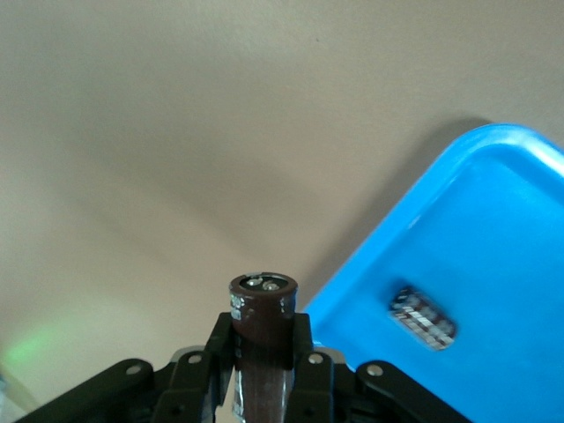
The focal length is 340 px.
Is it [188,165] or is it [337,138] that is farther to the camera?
[188,165]

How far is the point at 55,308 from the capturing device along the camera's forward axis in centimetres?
42.2

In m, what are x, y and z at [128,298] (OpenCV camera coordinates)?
(-0.176, 0.093, 0.381)

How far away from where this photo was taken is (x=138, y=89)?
1.004 feet

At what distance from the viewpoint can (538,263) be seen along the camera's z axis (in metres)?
0.250

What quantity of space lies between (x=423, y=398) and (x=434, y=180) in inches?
6.40

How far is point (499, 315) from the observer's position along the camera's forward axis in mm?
269

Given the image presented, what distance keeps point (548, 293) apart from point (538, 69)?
0.526 ft

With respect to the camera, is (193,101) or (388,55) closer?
(388,55)

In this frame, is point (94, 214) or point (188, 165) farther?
point (94, 214)

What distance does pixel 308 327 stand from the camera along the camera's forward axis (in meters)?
0.146

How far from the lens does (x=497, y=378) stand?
283 mm

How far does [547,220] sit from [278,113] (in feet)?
0.700

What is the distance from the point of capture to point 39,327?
44.1 centimetres

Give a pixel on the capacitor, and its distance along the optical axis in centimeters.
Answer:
[262, 308], 13.9 centimeters

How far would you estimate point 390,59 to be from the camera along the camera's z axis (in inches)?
9.56

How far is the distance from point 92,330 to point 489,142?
455mm

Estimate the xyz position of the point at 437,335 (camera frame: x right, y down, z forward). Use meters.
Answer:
(0.116, 0.091, 0.258)
